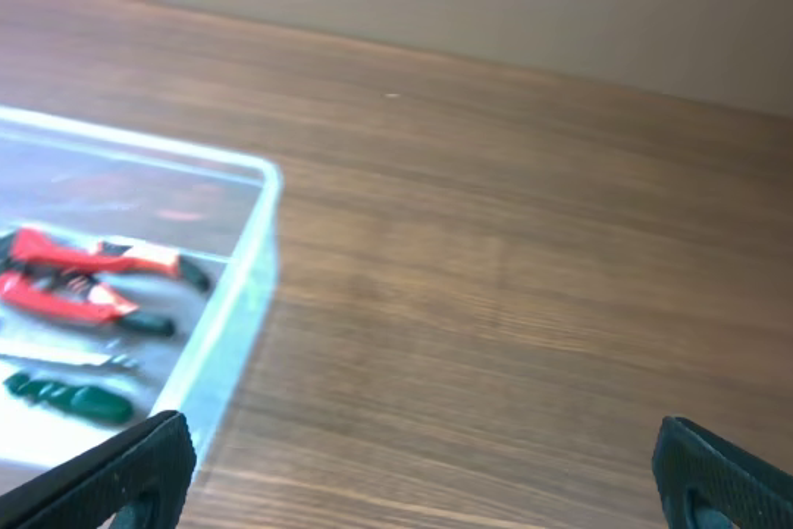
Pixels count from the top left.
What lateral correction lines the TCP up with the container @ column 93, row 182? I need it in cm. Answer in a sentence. The lateral move that lines the hand up with the container @ column 93, row 182 is 27.6 cm to the left.
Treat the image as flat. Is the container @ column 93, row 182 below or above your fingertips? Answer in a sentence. The container @ column 93, row 182 appears above the fingertips in the image.
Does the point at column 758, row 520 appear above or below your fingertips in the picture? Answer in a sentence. In the picture, the point at column 758, row 520 is below the fingertips.
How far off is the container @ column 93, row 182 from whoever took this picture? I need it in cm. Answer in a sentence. Looking through the camera, the container @ column 93, row 182 is about 39.1 cm away.
